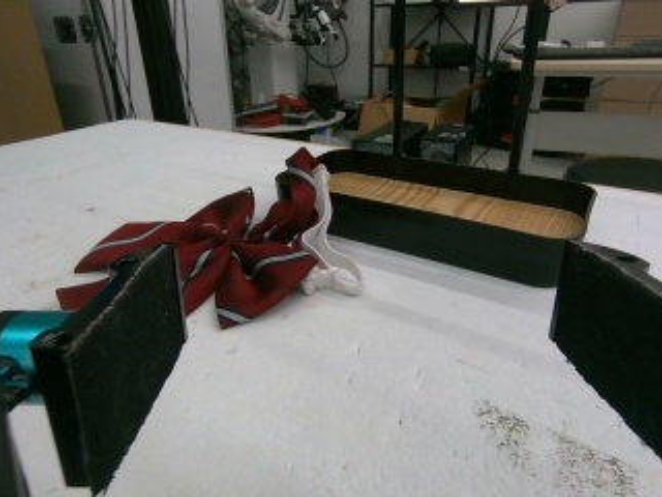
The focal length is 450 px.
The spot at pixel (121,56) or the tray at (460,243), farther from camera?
the spot at pixel (121,56)

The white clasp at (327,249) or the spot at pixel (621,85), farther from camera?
the spot at pixel (621,85)

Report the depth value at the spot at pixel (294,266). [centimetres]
22.7 cm

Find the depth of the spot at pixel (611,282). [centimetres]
8.4 cm

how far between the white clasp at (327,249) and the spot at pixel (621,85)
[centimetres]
189.5 cm

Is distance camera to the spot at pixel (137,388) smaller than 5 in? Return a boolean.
true

